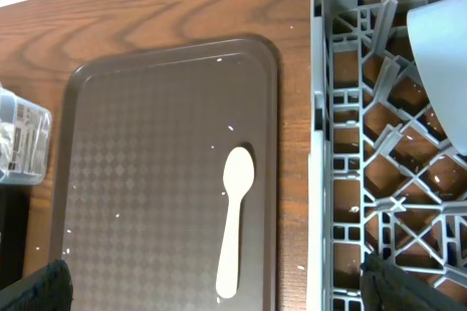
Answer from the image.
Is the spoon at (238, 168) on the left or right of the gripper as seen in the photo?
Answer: right
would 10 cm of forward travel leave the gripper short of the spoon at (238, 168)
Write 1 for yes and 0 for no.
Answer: 1
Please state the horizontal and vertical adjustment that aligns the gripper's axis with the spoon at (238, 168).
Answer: 3.0 cm to the right, then 7.7 cm down
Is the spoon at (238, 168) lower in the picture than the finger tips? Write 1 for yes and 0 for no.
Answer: 0
